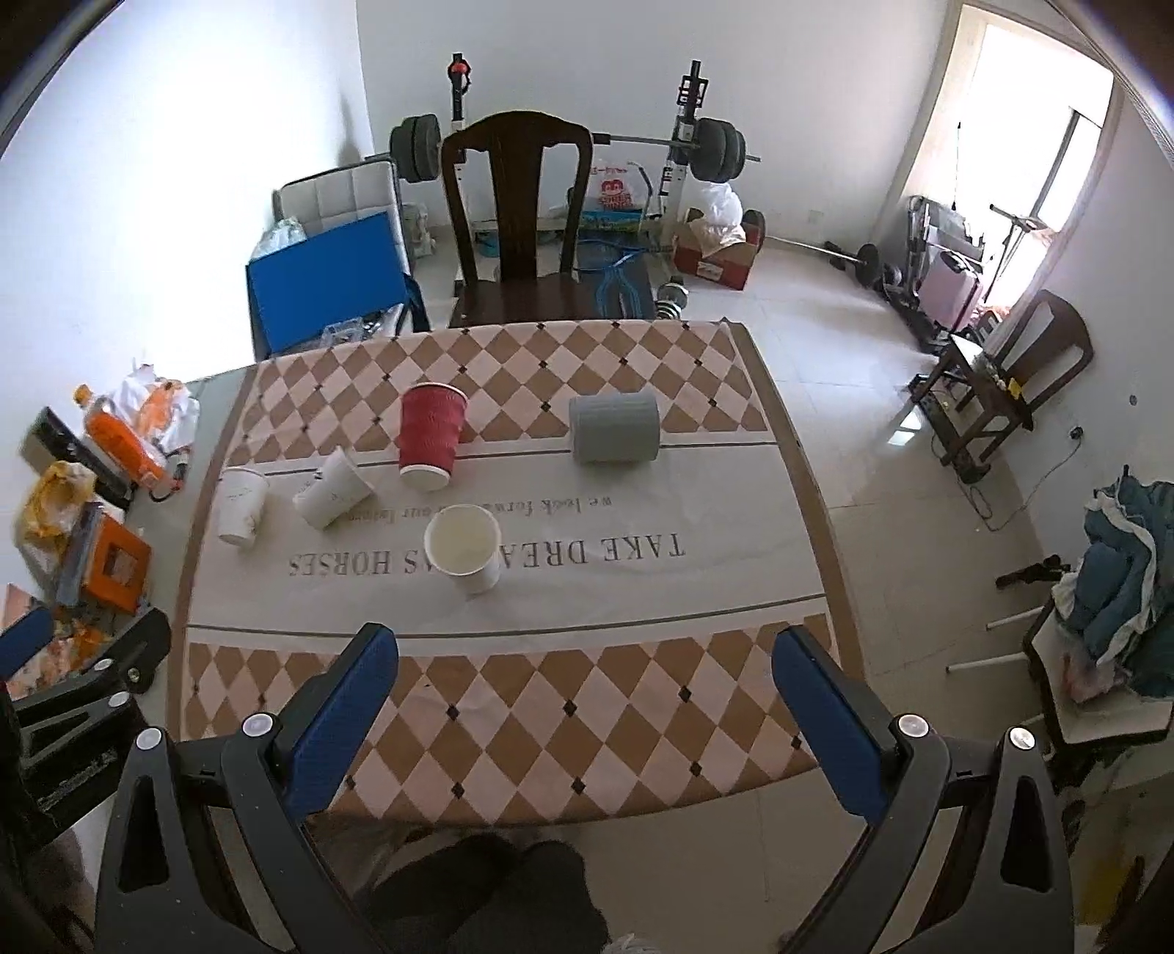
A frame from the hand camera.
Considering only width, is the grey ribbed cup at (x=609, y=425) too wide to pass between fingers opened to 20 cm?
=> Nope
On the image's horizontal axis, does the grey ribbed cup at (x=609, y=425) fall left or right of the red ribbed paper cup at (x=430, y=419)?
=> Right
